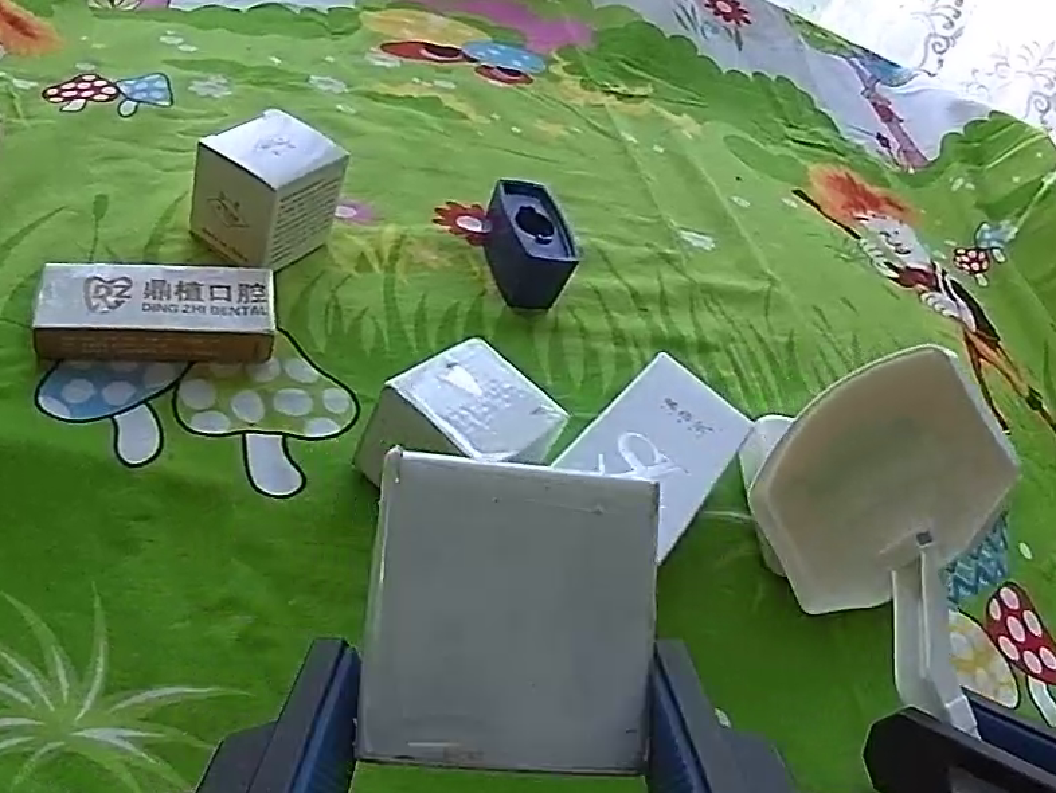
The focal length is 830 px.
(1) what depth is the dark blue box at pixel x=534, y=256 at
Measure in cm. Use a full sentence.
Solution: The dark blue box at pixel x=534, y=256 lies at roughly 30.9 centimetres from the camera.
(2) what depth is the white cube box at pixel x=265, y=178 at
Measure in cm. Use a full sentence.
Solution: The white cube box at pixel x=265, y=178 lies at roughly 26.1 centimetres from the camera.
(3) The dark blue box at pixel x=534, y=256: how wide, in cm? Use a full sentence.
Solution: To fit around the dark blue box at pixel x=534, y=256, the fingers should spread 3.5 centimetres.
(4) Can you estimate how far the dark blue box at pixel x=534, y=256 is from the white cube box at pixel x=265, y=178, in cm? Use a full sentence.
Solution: A straight line from the white cube box at pixel x=265, y=178 to the dark blue box at pixel x=534, y=256 would be 10.5 centimetres long.
